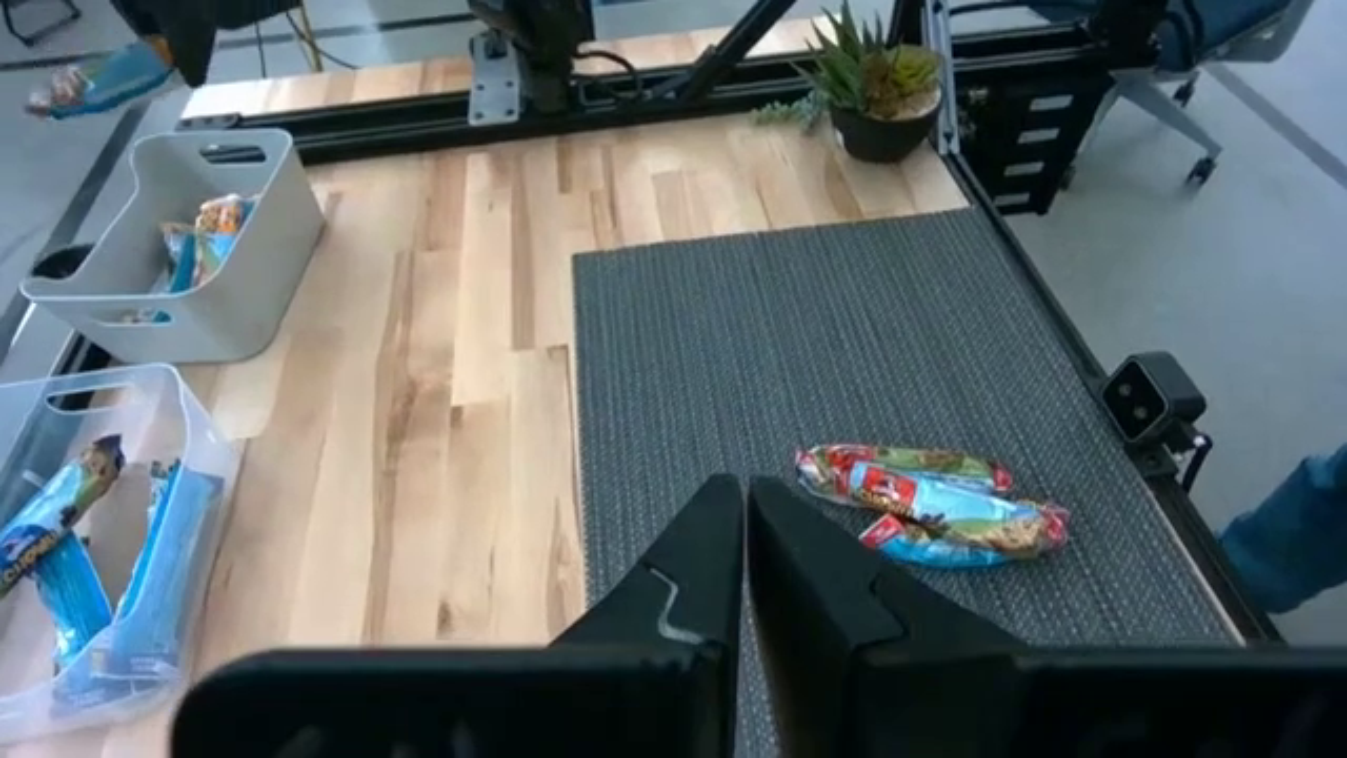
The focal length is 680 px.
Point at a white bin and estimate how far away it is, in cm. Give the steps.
Location: (226, 314)
Edge pixels: (113, 354), (289, 134)
Size in pixels = sqrt((289 - 113)^2 + (354 - 134)^2) = 282 px
Real size: about 22.1 cm
Distance from the camera = focal length * real size / size in pixels = 680 * 22.1 / 282 = 53.3 cm
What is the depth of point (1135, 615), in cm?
38.4
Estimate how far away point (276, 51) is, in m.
2.498
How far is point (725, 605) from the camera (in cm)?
6.5
